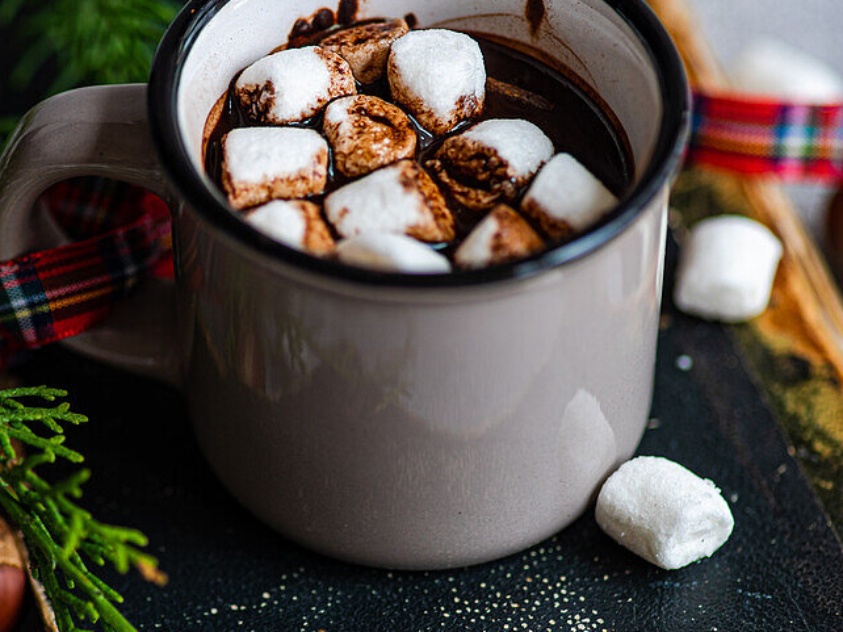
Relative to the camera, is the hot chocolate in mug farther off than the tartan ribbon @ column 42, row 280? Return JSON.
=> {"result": false}
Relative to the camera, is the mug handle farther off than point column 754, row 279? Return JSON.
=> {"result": false}
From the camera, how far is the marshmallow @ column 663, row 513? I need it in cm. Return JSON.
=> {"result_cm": 32.6}
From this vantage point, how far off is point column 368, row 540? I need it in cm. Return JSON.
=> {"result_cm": 32.5}
